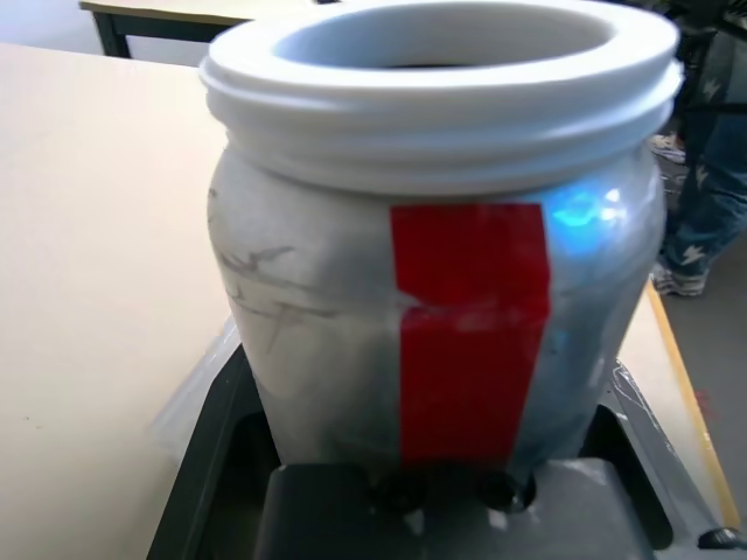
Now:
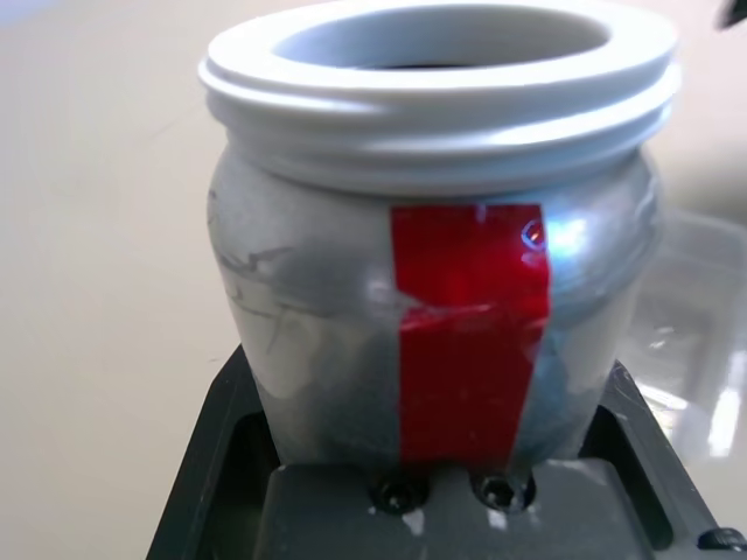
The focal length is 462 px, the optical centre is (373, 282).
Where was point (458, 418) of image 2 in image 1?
on the gripper
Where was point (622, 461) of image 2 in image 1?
on the gripper
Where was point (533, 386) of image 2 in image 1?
on the gripper
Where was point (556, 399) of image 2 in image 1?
on the gripper
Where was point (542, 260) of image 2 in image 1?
moved
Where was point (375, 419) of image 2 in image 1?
on the gripper
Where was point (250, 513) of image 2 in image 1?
on the gripper
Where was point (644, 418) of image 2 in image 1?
on the gripper
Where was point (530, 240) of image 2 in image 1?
moved
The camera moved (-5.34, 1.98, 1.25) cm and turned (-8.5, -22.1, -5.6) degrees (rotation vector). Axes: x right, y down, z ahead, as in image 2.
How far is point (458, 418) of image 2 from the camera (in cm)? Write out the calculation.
Same point in image 1: it moves with the camera, so can't triangulate
Estimated depth ≈ 6.2 cm
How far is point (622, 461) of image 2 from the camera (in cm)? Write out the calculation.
Same point in image 1: it moves with the camera, so can't triangulate
Estimated depth ≈ 7.3 cm
